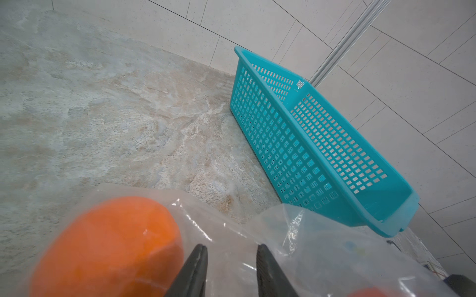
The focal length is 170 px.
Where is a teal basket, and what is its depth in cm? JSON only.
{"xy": [329, 174], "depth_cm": 17.4}
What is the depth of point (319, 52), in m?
0.62
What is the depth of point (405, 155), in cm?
49.9
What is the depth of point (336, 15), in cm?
52.9
